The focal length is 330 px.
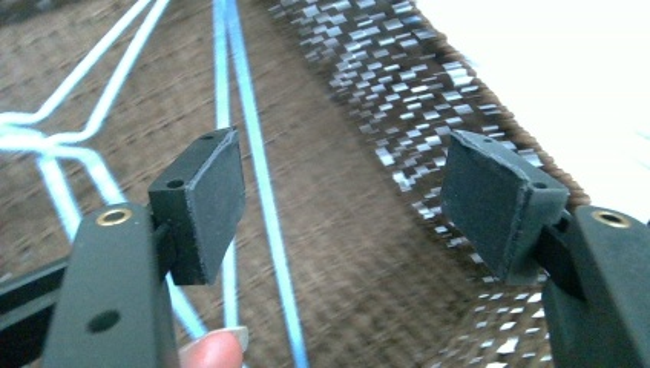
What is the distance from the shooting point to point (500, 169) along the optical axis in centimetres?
8.5

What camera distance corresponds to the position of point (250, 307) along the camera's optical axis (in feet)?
0.681

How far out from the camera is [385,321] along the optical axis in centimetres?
22.3

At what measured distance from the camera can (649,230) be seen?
0.069 metres

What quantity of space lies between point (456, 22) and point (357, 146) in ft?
0.643

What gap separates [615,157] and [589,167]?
40 millimetres

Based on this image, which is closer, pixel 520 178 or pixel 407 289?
pixel 520 178

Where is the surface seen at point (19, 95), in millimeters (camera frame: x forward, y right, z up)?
(216, -199, 57)

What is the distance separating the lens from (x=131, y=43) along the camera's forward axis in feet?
0.808

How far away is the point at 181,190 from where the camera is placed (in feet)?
0.240

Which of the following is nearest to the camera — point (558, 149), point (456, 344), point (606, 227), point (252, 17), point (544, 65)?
point (606, 227)

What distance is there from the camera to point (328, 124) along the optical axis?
10.35 inches

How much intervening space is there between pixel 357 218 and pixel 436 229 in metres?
0.060

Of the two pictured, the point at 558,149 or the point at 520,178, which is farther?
the point at 558,149

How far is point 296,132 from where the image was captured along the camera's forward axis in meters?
0.255

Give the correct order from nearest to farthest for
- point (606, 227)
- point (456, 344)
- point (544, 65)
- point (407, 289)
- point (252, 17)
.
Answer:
point (606, 227) < point (456, 344) < point (407, 289) < point (252, 17) < point (544, 65)

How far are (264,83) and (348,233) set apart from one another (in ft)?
0.440

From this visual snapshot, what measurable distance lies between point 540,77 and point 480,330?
11.07 inches

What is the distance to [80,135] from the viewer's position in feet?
0.692

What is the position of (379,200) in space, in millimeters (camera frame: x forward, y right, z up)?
(251, 42, -13)

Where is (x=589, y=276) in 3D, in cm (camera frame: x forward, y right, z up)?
(6.1, 4.9, -1.7)

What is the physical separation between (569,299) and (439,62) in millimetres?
131

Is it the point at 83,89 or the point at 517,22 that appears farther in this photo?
the point at 517,22
